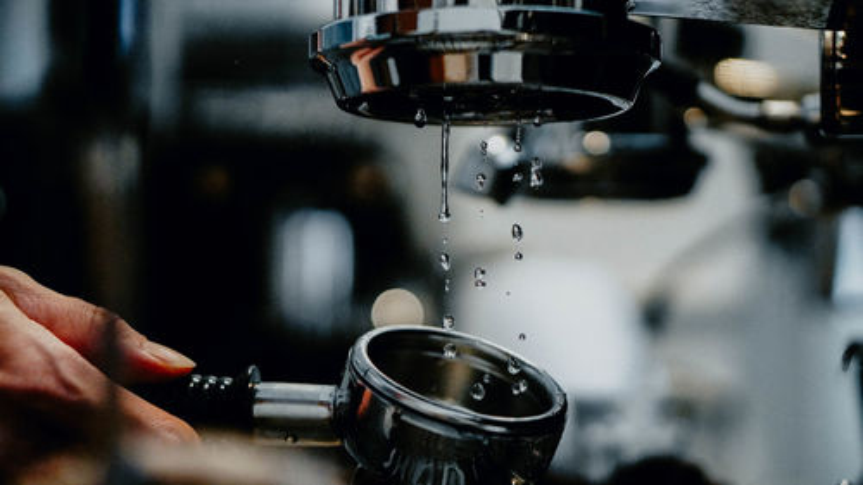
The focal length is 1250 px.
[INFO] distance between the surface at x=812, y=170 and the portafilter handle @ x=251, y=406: 30.9 cm
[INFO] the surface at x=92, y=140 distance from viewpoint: 50.2 cm
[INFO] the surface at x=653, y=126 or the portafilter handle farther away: the surface at x=653, y=126
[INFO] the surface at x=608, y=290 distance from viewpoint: 56.5 cm
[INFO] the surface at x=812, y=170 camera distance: 58.2 cm
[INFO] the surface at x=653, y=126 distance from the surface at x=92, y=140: 24.7 cm
